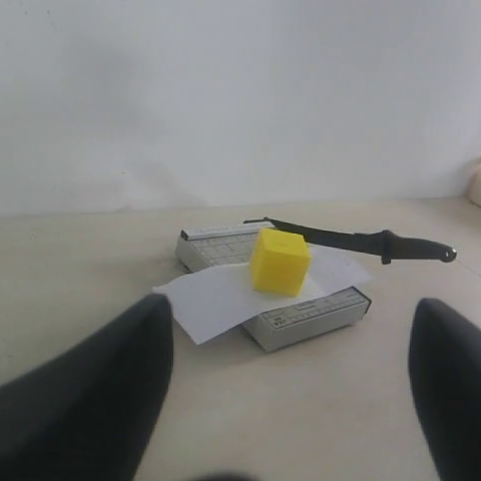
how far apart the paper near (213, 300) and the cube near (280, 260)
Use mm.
Roughly 93 millimeters in a straight line.
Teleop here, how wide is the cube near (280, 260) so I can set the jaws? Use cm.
My estimate is 7.4 centimeters.
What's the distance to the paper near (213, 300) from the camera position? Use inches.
About 22.8 inches.
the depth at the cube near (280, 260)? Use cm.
About 59.9 centimeters from the camera.
